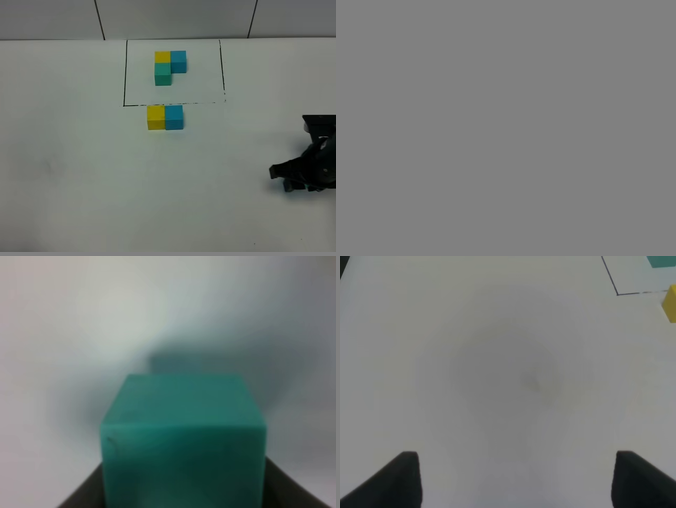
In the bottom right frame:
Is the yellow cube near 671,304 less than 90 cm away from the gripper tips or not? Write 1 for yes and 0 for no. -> 1
